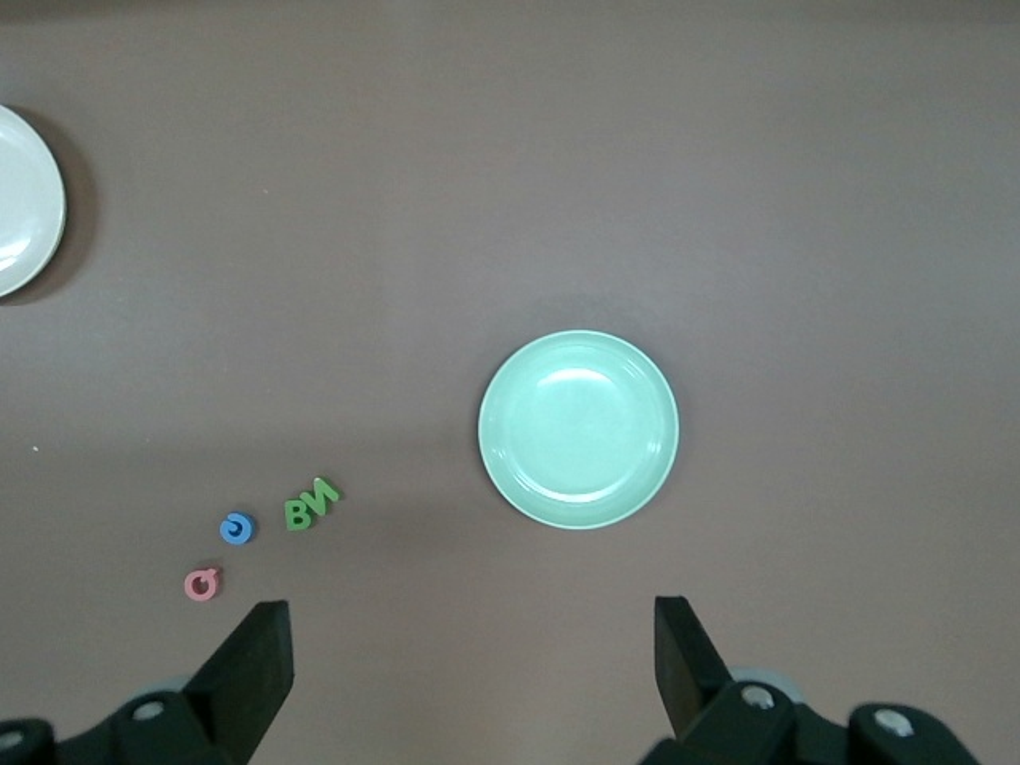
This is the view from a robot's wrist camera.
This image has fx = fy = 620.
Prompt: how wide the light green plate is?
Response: 0.199 m

